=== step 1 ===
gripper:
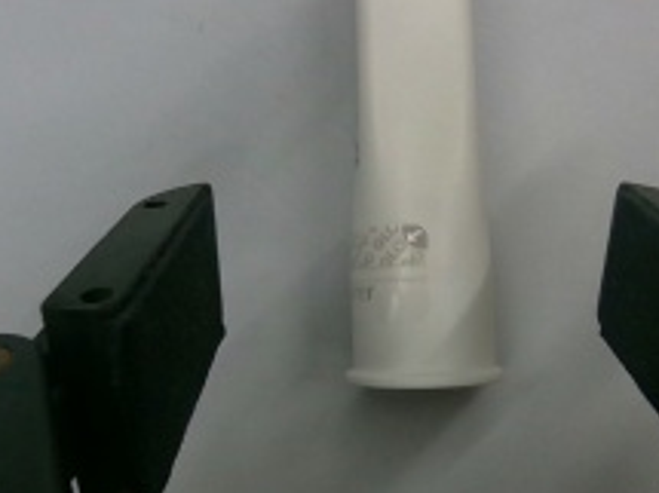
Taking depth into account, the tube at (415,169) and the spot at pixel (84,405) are 6.0 cm apart.
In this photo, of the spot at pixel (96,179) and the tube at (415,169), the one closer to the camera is the tube at (415,169).
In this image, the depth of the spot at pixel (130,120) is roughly 13.0 cm.
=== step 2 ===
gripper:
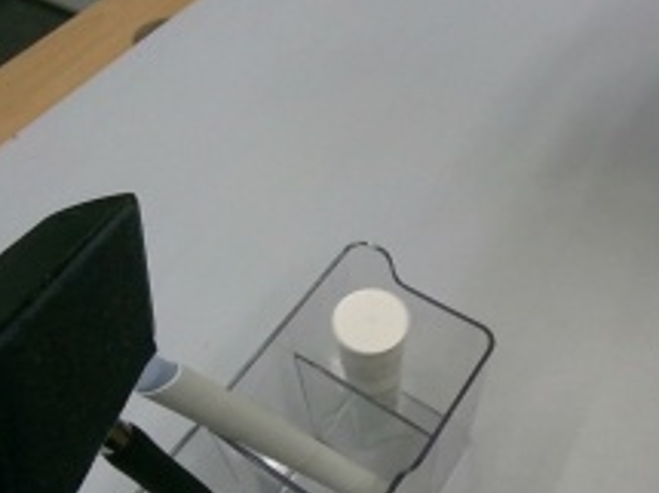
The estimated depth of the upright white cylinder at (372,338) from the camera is 22.7 cm.
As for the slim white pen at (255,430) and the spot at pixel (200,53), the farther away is the spot at pixel (200,53).
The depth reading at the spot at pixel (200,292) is 35.6 cm.
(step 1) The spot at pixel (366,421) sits 12.3 cm from the camera.
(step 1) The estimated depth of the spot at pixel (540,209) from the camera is 12.3 cm.
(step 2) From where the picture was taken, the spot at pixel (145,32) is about 52.3 cm away.
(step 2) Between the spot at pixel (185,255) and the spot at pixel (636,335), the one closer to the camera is the spot at pixel (636,335).
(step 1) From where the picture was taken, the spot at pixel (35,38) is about 13.2 cm away.
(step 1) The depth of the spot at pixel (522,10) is 12.5 cm.
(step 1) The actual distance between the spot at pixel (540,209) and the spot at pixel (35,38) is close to 10.3 cm.
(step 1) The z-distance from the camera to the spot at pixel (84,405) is 7.2 cm.
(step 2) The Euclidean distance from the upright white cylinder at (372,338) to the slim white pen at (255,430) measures 5.0 cm.
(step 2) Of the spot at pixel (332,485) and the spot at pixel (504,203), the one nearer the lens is the spot at pixel (332,485).
